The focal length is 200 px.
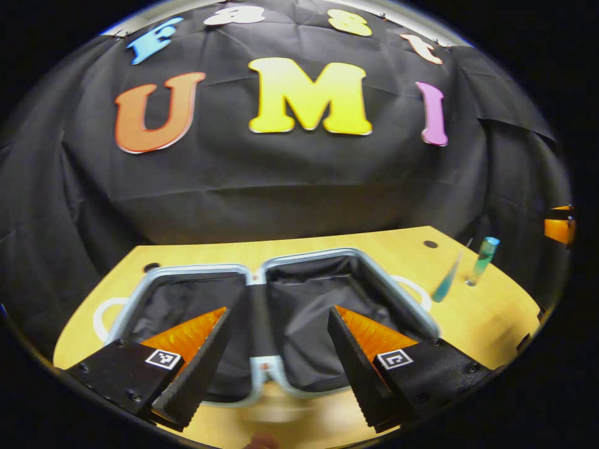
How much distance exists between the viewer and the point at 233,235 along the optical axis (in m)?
0.546

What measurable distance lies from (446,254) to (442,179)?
13.71 inches

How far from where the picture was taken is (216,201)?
19.62 inches

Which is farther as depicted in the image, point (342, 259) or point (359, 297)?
point (342, 259)

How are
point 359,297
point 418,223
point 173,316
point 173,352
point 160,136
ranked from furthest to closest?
point 418,223
point 160,136
point 359,297
point 173,316
point 173,352

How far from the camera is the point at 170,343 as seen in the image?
6.9 cm

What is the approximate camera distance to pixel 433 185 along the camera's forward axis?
24.18 inches

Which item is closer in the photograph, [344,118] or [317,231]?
[344,118]

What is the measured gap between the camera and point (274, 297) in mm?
334

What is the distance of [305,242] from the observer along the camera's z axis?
572 millimetres

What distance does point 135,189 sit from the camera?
0.422m

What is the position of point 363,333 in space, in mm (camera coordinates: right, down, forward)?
(40, 74, 98)

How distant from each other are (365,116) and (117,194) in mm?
795

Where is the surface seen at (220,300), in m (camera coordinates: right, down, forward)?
(-0.125, 0.140, 0.277)

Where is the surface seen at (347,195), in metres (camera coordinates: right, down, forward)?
(0.141, -0.097, 0.565)

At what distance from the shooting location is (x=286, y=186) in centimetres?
51.9

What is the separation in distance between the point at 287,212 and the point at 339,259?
22.9 cm

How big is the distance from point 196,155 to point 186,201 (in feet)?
0.483

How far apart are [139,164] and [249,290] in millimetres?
508

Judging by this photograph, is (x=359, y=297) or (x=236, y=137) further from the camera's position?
(x=236, y=137)

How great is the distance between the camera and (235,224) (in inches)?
21.03

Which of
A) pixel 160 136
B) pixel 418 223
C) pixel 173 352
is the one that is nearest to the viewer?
pixel 173 352

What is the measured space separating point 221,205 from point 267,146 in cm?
21.8
